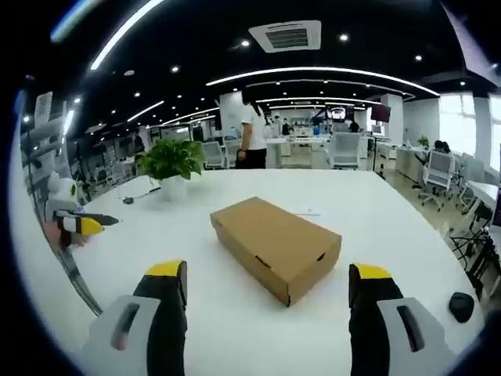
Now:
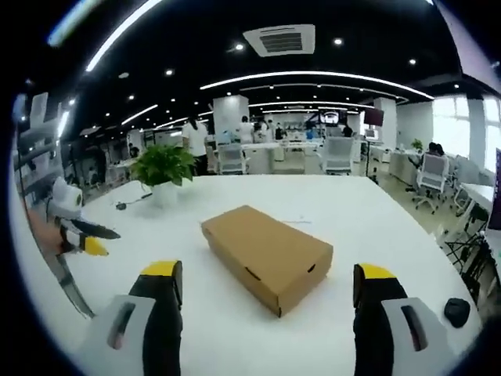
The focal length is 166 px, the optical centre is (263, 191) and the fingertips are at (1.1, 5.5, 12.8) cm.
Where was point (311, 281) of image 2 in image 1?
[320, 269]
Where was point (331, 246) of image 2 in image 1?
[340, 236]
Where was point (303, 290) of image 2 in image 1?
[313, 278]
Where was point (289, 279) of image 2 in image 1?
[299, 267]
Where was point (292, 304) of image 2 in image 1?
[301, 292]
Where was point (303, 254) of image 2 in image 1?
[313, 244]
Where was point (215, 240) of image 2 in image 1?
[225, 230]
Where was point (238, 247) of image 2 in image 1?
[248, 236]
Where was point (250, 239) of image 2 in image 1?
[261, 229]
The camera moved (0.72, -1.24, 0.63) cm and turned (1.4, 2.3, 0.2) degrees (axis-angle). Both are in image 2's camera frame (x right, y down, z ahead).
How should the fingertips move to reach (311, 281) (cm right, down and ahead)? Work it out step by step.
Match in image 1: (320, 269)
Lens distortion: too large to triangulate
Depth ≈ 26.6 cm
Right of the camera ≈ 8.9 cm
Down from the camera ≈ 16.9 cm
Offset = (right, down, depth) - fingertips = (8.9, 16.9, 26.6) - (1.1, 5.5, 12.8) = (7.8, 11.4, 13.8) cm
Between the fingers? no
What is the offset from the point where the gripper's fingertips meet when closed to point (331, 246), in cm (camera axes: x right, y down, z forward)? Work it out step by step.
Match in image 1: (340, 236)
Lens distortion: small
With the camera's turn undone = (340, 236) rotated by (-1.4, -2.3, -0.2) degrees = (333, 239)
Shift in y = 239 - 246 = -7 px, too small to triangulate
Depth ≈ 29.1 cm
Right of the camera ≈ 13.3 cm
Down from the camera ≈ 10.8 cm
Offset = (right, down, depth) - fingertips = (13.3, 10.8, 29.1) - (1.1, 5.5, 12.8) = (12.2, 5.3, 16.3) cm
Between the fingers? no
